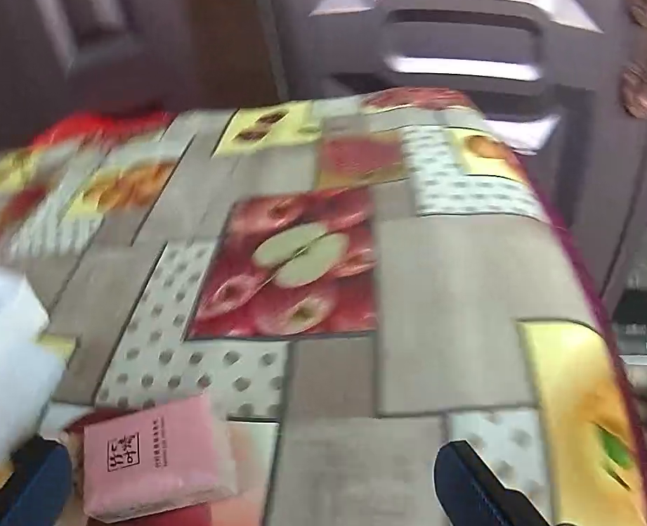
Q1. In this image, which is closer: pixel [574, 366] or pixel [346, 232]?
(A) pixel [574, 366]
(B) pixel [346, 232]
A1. A

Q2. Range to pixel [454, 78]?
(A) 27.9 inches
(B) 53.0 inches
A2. A

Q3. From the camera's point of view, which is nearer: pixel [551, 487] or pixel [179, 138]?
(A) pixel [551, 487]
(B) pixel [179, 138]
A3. A

